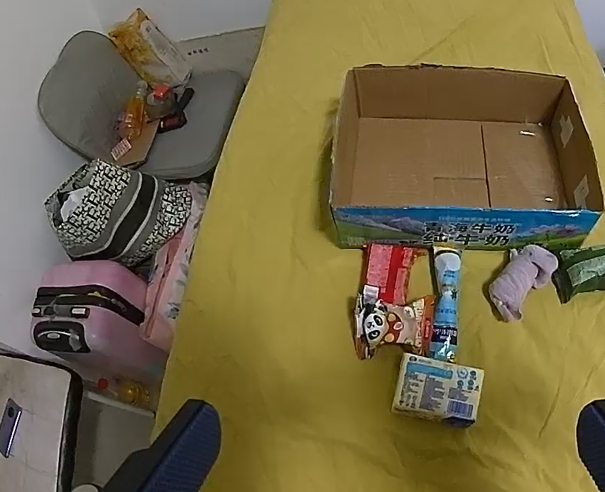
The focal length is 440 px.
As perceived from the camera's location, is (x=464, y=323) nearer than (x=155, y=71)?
Yes

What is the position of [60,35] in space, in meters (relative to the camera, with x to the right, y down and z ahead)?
(-0.707, -0.573, 0.980)

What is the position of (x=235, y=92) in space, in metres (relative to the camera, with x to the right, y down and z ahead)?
(-0.191, -0.405, 1.112)

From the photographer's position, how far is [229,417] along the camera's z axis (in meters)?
0.427

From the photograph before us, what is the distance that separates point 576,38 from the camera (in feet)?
1.847

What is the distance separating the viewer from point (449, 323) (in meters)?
0.407

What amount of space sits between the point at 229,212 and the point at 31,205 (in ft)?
2.351

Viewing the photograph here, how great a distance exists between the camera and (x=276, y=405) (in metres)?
0.421

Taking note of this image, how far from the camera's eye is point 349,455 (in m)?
0.377

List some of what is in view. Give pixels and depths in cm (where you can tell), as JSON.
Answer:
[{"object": "green pouch", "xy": [596, 272], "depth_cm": 37.5}, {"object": "empty cardboard box", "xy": [465, 151]}, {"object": "lilac sock", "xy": [522, 279]}, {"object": "milk carton", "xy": [440, 393], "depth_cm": 37.0}]

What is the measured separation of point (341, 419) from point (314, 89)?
0.462 metres

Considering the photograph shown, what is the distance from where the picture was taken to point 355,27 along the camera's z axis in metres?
0.677

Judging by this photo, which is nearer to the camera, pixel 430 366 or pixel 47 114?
pixel 430 366

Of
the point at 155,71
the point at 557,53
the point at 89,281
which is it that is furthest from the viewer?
the point at 155,71

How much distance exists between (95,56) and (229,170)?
0.781 meters

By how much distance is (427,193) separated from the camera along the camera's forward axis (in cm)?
47.6

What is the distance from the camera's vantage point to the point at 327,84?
24.67 inches

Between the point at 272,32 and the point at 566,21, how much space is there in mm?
521
